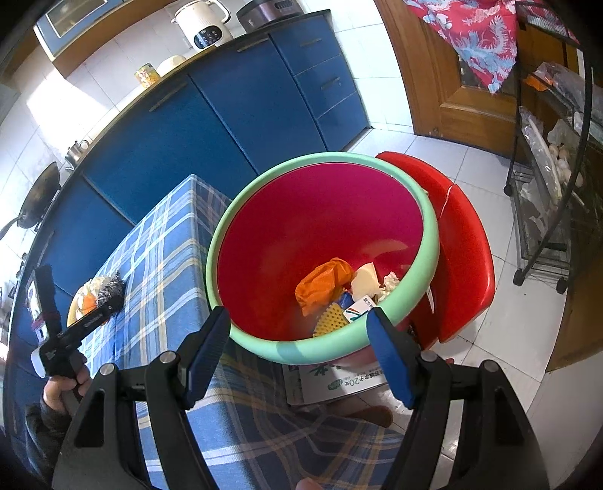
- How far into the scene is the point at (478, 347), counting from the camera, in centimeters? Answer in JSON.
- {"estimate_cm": 45.2}
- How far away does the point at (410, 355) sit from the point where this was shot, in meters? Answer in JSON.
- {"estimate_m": 0.071}
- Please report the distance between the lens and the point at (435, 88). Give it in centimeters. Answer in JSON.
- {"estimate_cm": 71.3}
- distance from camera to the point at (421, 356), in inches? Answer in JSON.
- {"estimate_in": 2.7}
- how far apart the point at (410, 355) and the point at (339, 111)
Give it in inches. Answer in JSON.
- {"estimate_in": 48.0}
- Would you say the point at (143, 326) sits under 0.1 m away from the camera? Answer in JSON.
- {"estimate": false}
